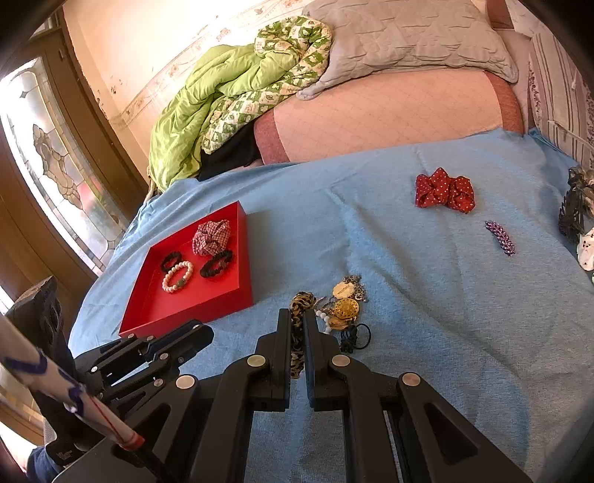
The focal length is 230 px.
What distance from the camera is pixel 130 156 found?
97.0 cm

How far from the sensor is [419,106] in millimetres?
402

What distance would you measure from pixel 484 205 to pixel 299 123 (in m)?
0.479

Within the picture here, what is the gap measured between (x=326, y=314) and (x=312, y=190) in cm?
27.3

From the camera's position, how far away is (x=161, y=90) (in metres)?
0.737

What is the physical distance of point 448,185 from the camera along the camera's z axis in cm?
24.1

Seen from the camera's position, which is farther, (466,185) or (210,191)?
(210,191)

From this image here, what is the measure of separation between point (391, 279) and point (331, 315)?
73 mm

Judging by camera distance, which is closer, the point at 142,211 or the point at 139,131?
the point at 142,211

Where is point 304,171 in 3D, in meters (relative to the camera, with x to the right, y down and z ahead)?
(0.026, -0.200, 0.509)

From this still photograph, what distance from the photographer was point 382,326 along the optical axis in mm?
192

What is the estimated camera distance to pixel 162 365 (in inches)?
4.91

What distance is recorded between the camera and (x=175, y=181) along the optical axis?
2.283 feet

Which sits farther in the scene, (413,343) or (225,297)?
(225,297)

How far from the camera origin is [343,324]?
208 millimetres

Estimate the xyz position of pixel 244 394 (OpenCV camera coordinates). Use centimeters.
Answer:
(-1.5, 4.3, 6.1)

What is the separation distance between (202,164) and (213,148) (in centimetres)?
8.7

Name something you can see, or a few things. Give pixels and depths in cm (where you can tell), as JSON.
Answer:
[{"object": "purple hair clip", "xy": [500, 238]}, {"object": "red dotted scrunchie", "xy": [444, 190], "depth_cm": 23.9}, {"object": "leopard scrunchie", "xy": [297, 334], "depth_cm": 11.6}]
